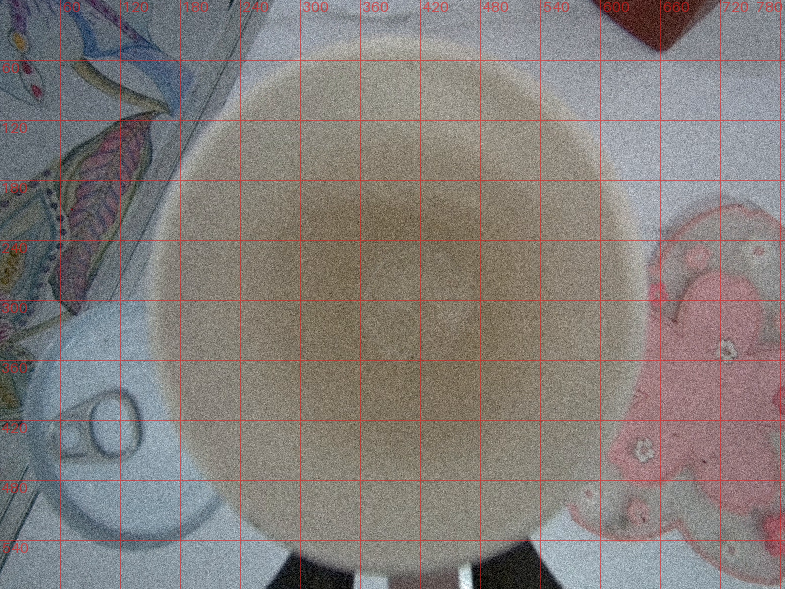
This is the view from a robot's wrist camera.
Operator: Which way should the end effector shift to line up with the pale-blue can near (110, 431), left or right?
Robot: Left.
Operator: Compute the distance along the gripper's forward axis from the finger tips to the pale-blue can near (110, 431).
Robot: Around 0.019 meters.
